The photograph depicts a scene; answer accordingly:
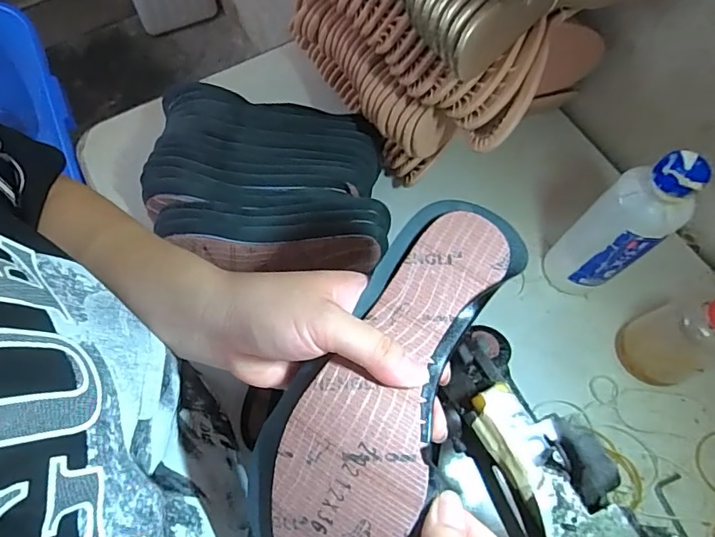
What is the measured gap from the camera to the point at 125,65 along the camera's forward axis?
168.9cm

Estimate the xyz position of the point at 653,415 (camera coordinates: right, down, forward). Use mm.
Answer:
(258, 131, 472)

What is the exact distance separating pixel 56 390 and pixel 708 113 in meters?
0.53

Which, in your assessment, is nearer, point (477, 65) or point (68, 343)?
point (68, 343)

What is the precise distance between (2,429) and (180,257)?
5.65 inches

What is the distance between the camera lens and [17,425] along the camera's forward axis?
175 mm

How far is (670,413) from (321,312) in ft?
1.26

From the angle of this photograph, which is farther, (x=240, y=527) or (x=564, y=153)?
(x=564, y=153)

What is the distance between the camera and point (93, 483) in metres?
0.20

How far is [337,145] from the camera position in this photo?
50.6 cm

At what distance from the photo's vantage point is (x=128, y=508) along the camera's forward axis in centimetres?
21.3

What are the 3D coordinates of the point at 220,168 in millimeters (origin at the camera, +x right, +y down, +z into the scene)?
(-132, -95, 467)

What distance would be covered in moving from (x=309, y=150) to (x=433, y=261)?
24.7cm

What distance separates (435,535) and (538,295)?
33.1 centimetres

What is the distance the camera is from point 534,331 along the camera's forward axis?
500mm

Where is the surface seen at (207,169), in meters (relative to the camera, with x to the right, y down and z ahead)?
(-0.144, -0.094, 0.465)

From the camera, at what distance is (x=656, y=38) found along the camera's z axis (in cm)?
48.2

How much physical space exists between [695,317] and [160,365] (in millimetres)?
399

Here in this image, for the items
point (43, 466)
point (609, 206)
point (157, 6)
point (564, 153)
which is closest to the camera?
point (43, 466)

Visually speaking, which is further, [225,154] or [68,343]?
[225,154]

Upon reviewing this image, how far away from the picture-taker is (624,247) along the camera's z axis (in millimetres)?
426

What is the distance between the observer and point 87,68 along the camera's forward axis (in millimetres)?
1639

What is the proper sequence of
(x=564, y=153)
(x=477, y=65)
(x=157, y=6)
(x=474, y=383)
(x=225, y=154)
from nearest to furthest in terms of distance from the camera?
(x=474, y=383) → (x=477, y=65) → (x=225, y=154) → (x=564, y=153) → (x=157, y=6)
